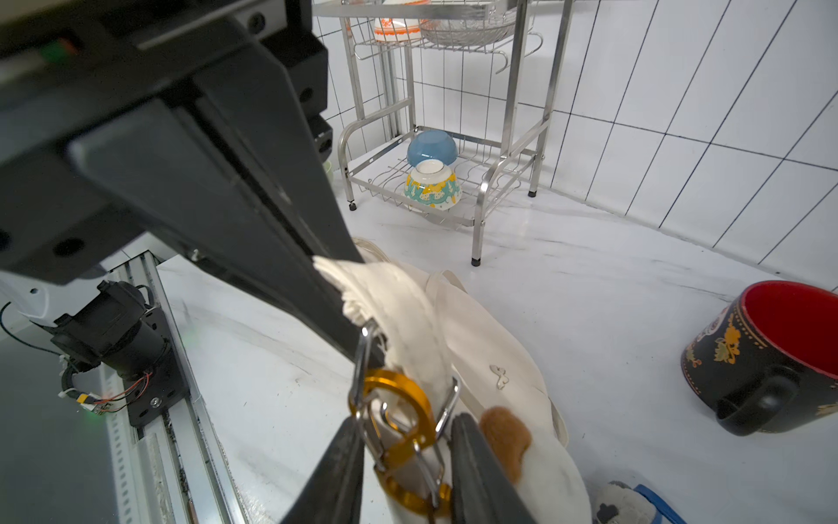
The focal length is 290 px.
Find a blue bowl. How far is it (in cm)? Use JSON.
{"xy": [432, 144], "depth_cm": 62.1}
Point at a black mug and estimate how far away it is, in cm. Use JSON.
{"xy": [740, 370], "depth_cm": 28.3}
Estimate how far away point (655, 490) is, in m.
0.286
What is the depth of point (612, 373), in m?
0.362
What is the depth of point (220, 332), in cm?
47.4
